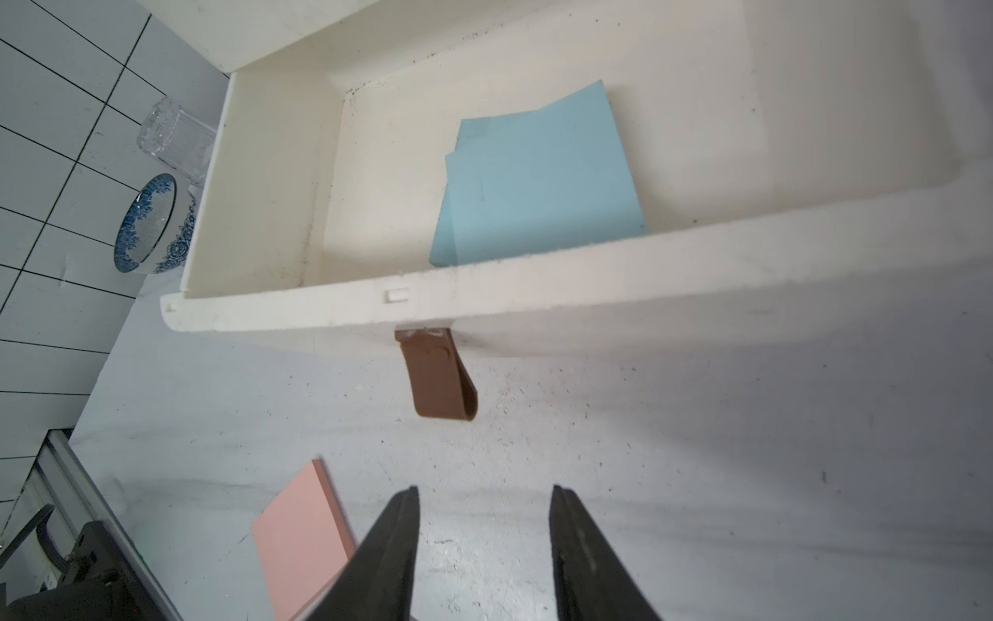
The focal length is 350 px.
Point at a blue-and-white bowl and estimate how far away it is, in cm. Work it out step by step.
Location: (153, 253)
Edge pixels: (145, 273), (170, 174)
Apparent span = √((170 - 145)² + (273 - 174)²) = 102 px
Real span ≈ 11.8 cm
Distance = focal length · real span / apparent span = 350 · 11.8 / 102 = 40.5 cm
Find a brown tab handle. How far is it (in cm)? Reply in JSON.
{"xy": [442, 386], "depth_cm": 11.9}
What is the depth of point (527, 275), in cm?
8.9
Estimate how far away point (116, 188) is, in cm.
49.0
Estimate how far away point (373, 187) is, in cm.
19.6
